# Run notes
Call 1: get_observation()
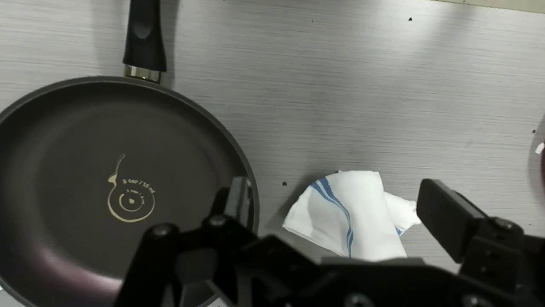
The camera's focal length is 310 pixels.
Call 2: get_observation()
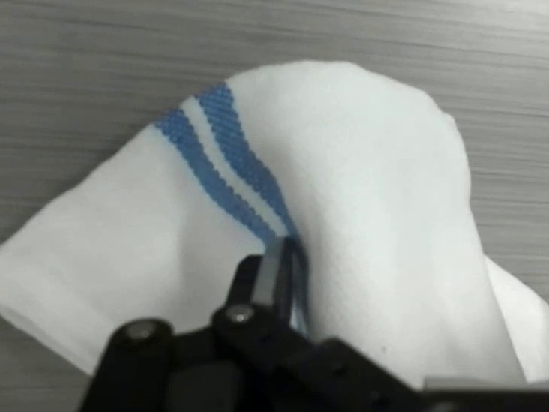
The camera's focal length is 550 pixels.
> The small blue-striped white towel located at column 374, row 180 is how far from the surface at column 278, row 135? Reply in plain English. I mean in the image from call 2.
Measured point to point, the surface at column 278, row 135 and the small blue-striped white towel located at column 374, row 180 are 0.031 meters apart.
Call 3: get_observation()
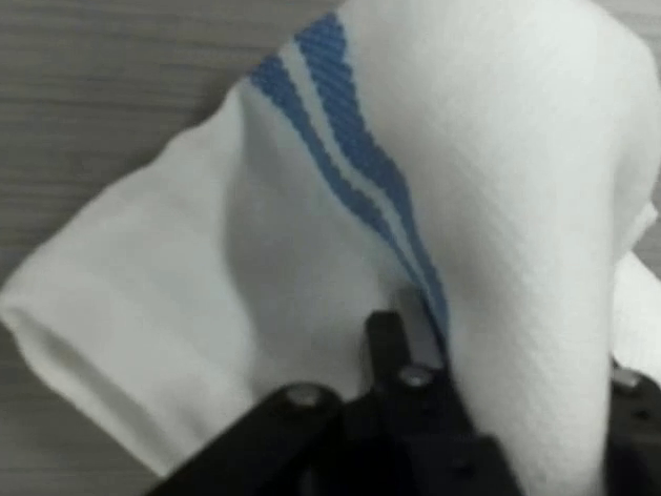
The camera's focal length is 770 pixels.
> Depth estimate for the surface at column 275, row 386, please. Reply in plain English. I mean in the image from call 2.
From the lens, the surface at column 275, row 386 is about 0.099 meters away.
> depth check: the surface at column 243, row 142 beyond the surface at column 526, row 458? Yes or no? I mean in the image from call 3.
Yes
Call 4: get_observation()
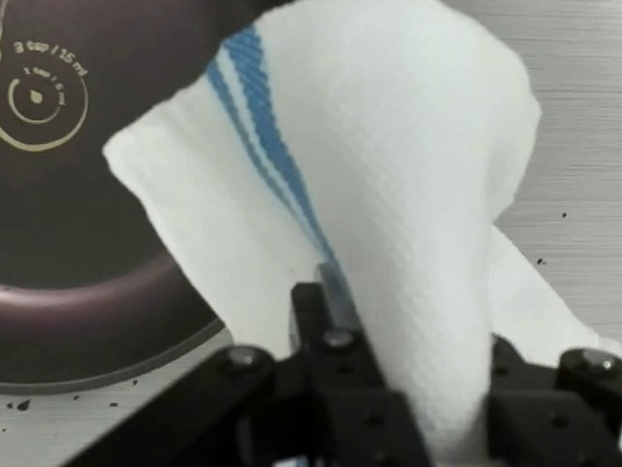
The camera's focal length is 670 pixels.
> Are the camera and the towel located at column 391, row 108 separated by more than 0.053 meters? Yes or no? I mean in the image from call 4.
Yes
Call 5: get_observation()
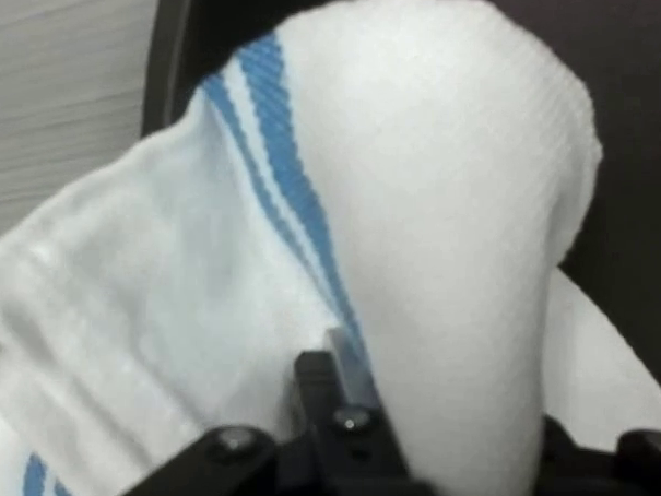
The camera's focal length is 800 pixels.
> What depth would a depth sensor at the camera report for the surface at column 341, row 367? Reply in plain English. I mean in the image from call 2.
Measured from the camera, the surface at column 341, row 367 is 0.092 meters away.
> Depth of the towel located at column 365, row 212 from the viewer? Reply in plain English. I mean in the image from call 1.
From the look of it, the towel located at column 365, row 212 is 0.385 meters from the camera.
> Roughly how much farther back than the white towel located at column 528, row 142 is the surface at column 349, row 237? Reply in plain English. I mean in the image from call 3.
The front-to-back separation from the white towel located at column 528, row 142 back to the surface at column 349, row 237 is 0.029 meters.
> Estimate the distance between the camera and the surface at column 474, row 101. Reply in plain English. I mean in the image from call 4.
The scene depth at the surface at column 474, row 101 is 0.138 meters.
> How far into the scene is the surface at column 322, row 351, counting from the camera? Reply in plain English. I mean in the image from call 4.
The scene depth at the surface at column 322, row 351 is 0.127 meters.
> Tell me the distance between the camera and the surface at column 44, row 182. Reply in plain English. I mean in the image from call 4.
The distance from the camera to the surface at column 44, row 182 comes out to 0.375 meters.
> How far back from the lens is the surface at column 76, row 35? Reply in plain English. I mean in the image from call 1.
The z-distance from the camera to the surface at column 76, row 35 is 0.354 meters.
